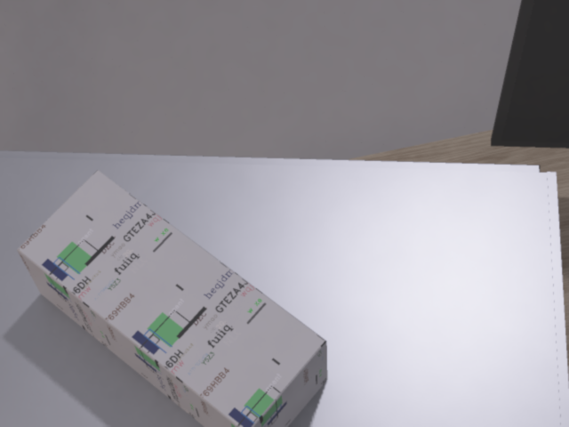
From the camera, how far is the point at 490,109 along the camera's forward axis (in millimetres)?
2358

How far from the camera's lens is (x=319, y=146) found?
2.334 m

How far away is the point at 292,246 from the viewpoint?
0.874 m

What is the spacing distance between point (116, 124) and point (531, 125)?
4.436ft

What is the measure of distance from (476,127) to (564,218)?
1113 mm

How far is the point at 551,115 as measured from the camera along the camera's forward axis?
1.134 metres

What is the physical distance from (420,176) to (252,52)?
1.585 metres

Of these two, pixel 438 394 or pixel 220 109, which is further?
pixel 220 109

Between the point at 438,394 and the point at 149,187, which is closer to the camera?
the point at 438,394

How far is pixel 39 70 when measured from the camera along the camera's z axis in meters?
2.443

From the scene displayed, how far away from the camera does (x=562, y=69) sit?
3.502ft

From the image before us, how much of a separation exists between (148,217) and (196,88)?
162.4 cm

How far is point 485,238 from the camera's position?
87.1 centimetres

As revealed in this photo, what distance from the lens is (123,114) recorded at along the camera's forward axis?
238.6 cm

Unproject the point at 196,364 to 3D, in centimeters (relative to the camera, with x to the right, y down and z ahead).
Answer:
(-5.6, 9.5, 75.6)

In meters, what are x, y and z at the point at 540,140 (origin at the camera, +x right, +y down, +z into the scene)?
(0.252, -0.072, 1.174)

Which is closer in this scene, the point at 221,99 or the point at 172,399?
the point at 172,399
